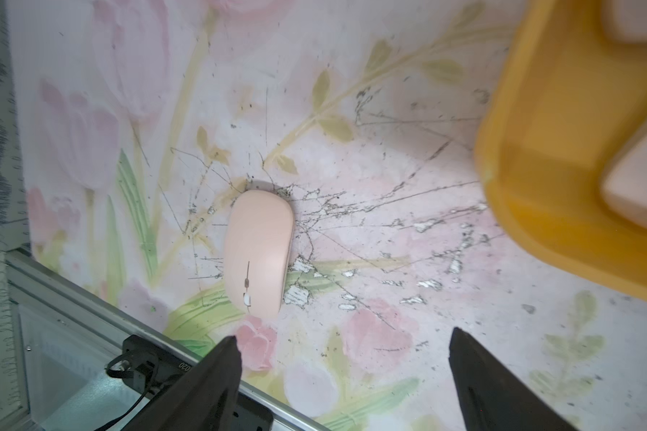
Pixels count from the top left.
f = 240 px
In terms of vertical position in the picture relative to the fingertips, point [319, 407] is further down.
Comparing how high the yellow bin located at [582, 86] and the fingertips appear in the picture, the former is higher.
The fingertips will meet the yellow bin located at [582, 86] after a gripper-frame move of 13.6 cm right, 8.5 cm up and 9.3 cm forward.
